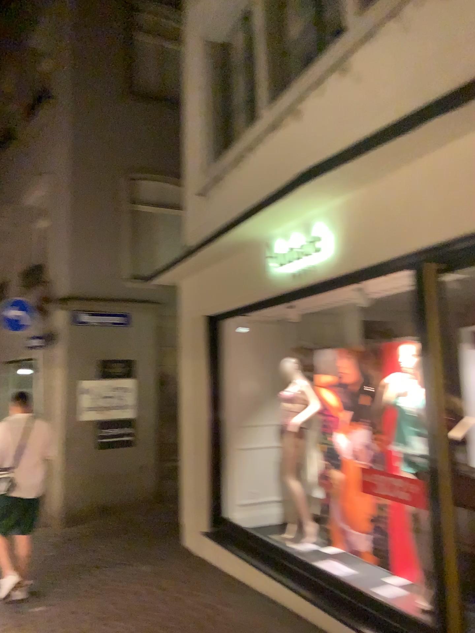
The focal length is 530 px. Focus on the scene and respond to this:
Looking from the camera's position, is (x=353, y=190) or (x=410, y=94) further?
(x=353, y=190)

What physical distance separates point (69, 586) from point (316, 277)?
3.57 meters

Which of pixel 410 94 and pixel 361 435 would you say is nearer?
pixel 410 94

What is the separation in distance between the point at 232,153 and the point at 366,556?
3763 millimetres

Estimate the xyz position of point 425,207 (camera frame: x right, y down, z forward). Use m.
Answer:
(0.99, -0.54, 2.76)

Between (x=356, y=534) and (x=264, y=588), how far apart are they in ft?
2.90

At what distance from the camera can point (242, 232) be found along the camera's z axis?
410cm

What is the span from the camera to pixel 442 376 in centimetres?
293

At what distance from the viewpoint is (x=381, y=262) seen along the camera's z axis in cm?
319

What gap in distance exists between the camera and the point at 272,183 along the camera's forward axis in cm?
420

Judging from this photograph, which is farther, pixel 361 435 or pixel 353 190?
pixel 361 435

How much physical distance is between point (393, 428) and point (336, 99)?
2248 mm

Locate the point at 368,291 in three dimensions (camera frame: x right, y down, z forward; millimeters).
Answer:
(879, -119, 3504)

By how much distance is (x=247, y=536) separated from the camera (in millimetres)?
4723

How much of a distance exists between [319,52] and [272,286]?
188cm

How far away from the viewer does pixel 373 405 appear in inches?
162

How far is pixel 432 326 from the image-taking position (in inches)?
115

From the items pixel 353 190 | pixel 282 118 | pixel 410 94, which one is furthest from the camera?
pixel 282 118

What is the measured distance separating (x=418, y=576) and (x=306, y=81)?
3.46 m

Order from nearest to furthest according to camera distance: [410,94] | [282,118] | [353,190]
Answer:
[410,94]
[353,190]
[282,118]

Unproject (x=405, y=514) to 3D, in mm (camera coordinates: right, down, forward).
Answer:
(1231, 1490, 3832)

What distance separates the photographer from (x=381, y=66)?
310 centimetres

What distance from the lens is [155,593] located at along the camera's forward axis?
442cm
